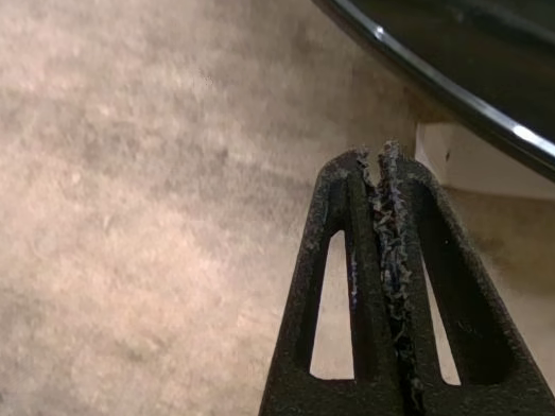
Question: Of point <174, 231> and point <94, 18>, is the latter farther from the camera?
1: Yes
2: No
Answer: 1

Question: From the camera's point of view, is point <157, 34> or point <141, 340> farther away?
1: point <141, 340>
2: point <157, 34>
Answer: 2

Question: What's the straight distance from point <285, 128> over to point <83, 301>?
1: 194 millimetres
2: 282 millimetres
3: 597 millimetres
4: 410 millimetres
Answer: 2

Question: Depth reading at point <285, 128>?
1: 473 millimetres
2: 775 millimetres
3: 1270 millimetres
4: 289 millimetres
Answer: 2

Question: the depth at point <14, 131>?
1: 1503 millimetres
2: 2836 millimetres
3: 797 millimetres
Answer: 3

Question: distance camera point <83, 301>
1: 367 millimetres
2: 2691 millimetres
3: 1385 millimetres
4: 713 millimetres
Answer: 4

